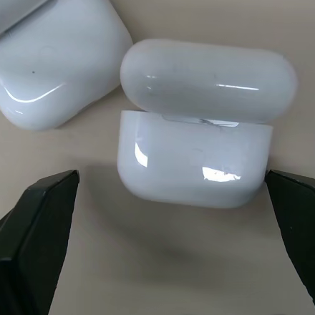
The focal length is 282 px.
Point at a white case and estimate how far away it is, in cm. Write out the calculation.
Position in the image: (195, 124)
Endpoints: (195, 204), (212, 45)
Apparent size = sqrt((212 - 195)^2 + (204 - 45)^2) = 160 px
Physical size ≈ 4.8 cm
Distance = focal length * physical size / apparent size = 282 * 4.8 / 160 = 8.5 cm
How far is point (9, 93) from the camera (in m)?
0.089
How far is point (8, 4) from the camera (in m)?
0.075
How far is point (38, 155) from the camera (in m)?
0.106
